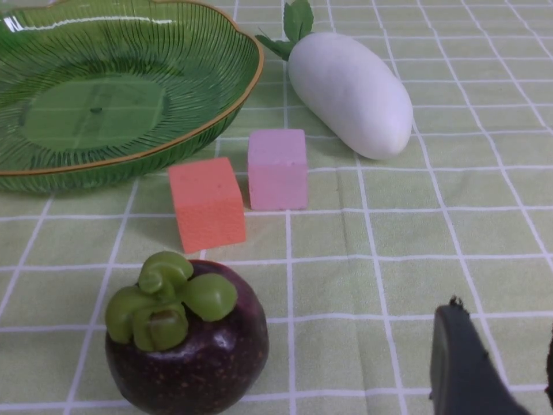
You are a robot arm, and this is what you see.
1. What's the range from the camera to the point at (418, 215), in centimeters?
The camera is 30.9 centimeters from the point at (418, 215).
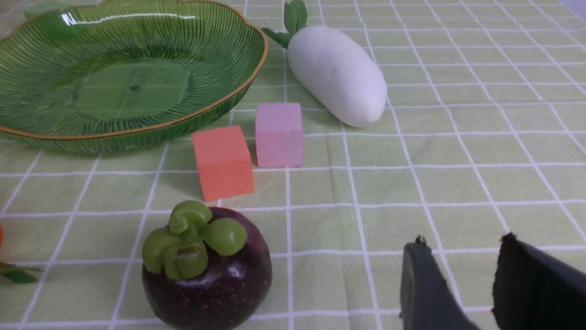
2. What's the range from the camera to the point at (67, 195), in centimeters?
The camera is 29.2 centimeters from the point at (67, 195).
